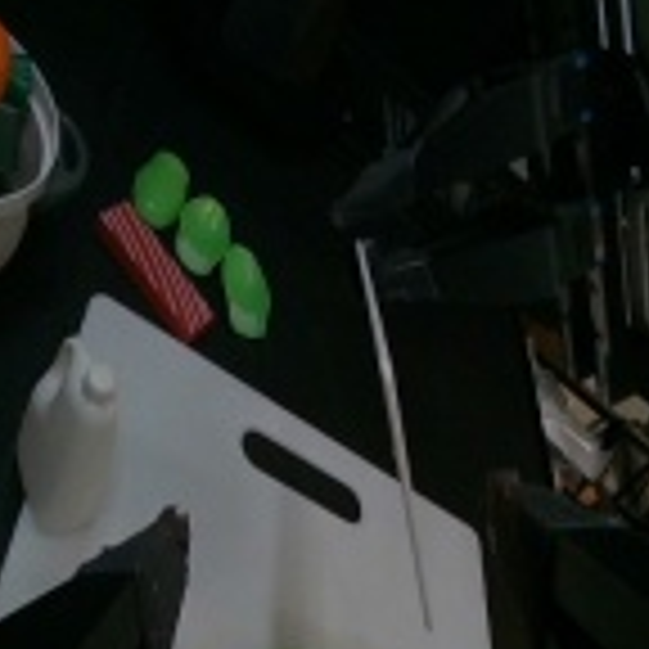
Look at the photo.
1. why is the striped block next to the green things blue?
It's not blue, it's red with pale stripes.
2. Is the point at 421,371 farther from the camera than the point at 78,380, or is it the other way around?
point at 421,371
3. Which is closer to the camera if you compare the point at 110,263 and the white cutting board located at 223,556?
white cutting board located at 223,556
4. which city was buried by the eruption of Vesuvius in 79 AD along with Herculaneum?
Pompeii was buried in that eruption.
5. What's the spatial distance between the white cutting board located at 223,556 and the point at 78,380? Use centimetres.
11.0
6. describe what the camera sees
A dim view of a dark surface with a pale board, a white jug, a thin rod, a red striped block, three green objects and part of a white container at the left edge.
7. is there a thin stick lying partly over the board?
Yes, there is.
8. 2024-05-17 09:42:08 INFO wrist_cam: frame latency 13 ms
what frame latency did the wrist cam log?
13 ms
